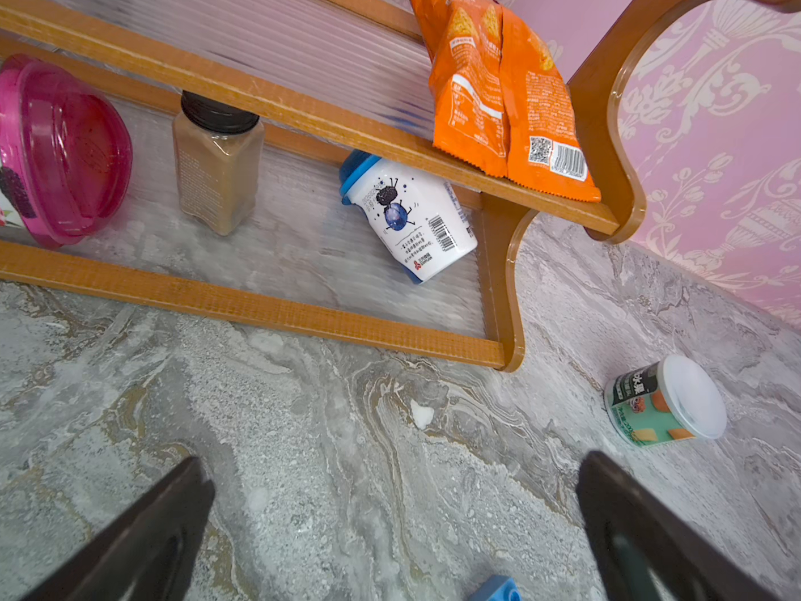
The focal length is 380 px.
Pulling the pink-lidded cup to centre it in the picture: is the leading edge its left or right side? right
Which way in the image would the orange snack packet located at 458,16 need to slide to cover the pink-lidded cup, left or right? left
